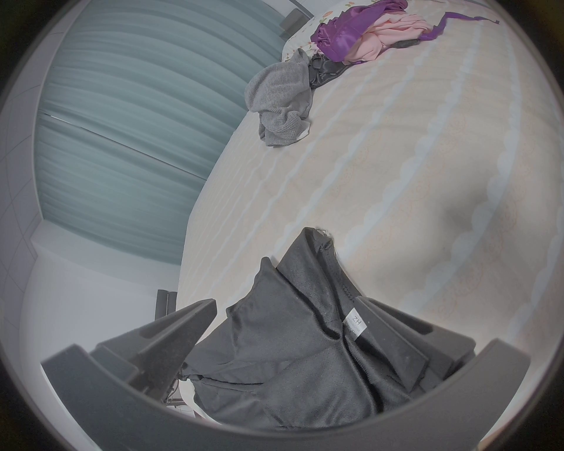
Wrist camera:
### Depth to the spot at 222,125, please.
116.4 cm

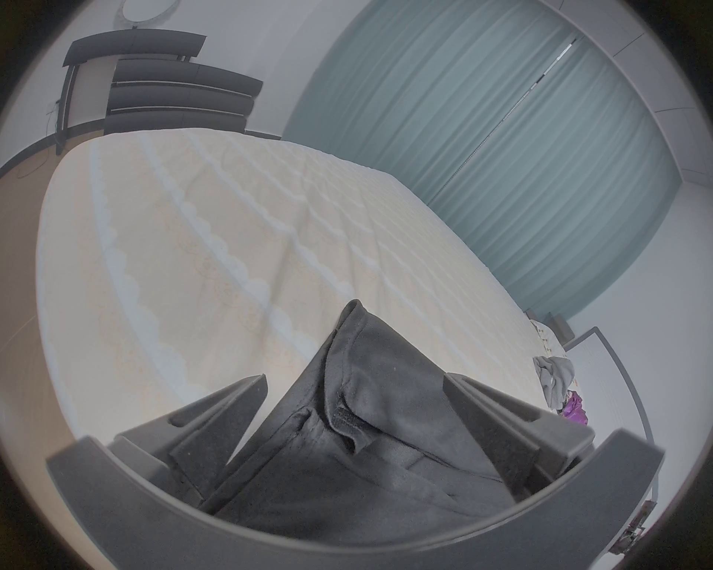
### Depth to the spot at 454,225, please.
140.1 cm

